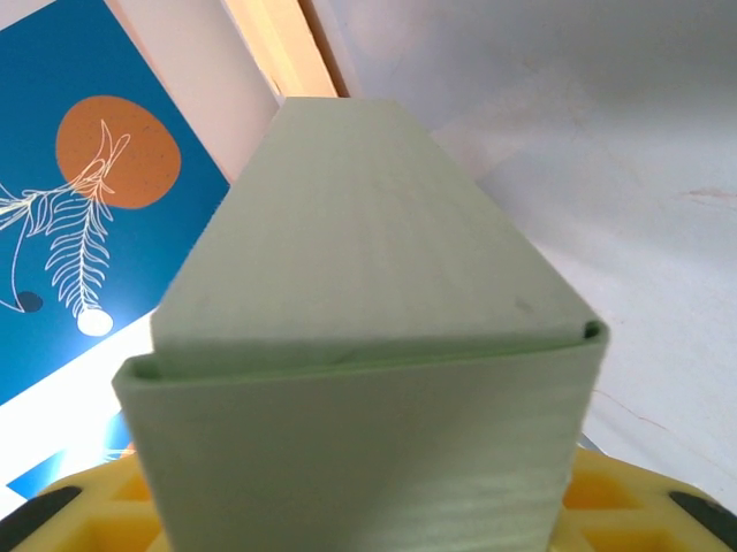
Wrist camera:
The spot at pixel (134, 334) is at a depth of 73.3 cm.
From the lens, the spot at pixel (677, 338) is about 15.5 cm away.
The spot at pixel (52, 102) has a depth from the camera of 60.9 cm.
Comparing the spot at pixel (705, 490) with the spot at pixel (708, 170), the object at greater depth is the spot at pixel (705, 490).
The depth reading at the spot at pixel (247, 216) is 6.6 cm.
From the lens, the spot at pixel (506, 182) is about 19.8 cm away.
